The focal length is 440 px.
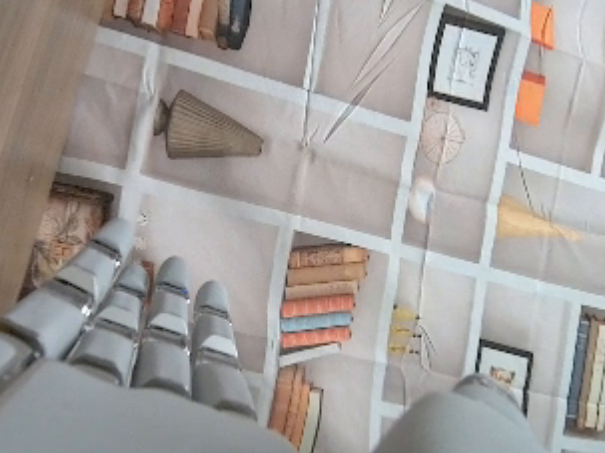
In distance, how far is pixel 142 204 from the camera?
50.9 centimetres

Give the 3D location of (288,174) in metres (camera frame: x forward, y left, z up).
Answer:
(0.581, 0.023, 0.059)

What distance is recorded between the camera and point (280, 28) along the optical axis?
23.42 inches

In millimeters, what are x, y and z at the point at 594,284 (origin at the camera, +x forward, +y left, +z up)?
(740, -419, -85)

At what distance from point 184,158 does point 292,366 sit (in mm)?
273

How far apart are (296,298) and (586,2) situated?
585 millimetres

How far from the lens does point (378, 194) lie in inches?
24.58

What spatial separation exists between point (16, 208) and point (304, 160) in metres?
0.345

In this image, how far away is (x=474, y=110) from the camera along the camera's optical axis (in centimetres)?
68.6

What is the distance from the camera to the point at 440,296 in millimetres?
646

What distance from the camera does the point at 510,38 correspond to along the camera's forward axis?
0.712m

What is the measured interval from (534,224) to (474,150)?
0.135 metres

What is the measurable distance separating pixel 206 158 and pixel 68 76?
17.4 cm

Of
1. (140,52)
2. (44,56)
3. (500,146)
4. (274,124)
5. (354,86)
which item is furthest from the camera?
(500,146)

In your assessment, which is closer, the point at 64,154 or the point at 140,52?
the point at 64,154

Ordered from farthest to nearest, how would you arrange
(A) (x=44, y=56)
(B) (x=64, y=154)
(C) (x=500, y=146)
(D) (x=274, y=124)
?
(C) (x=500, y=146)
(D) (x=274, y=124)
(B) (x=64, y=154)
(A) (x=44, y=56)

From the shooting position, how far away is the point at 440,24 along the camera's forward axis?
67.5 cm

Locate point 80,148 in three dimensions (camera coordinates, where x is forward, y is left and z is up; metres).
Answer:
(0.486, 0.256, 0.083)

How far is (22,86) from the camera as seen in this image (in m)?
0.318

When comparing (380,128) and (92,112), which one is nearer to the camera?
(92,112)

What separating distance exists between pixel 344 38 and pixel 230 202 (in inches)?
9.86

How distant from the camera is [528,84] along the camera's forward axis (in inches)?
28.30

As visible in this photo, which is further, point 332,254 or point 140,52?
point 332,254
